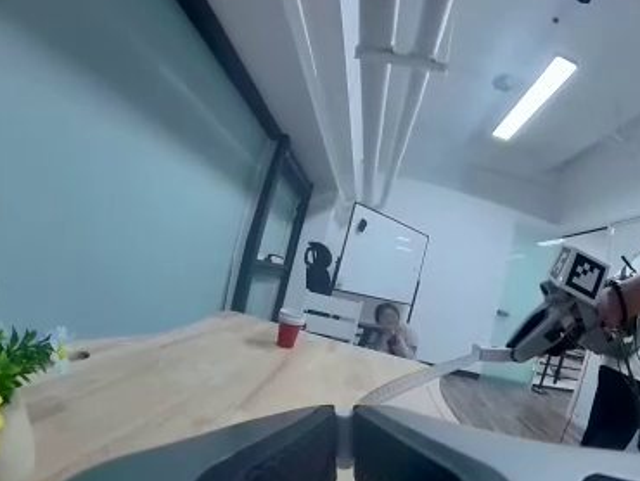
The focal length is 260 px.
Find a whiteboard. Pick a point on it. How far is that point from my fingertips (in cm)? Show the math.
Where the fingertips would meet: pixel (367, 398), depth ≈ 11.0 cm
Whiteboard: pixel (381, 253), depth ≈ 278.0 cm
Forward = object depth - fingertip depth = 278.0 - 11.0 = 267.0 cm
Right of the fingertips ≈ 33.9 cm
Down from the fingertips ≈ -33.0 cm
Total distance = sqrt(forward^2 + right^2 + down^2) = sqrt(267.0^2 + 33.9^2 + (-33.0)^2) = 271.2 cm
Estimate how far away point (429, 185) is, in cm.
340.2
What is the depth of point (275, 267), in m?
2.19
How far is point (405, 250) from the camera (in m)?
2.98
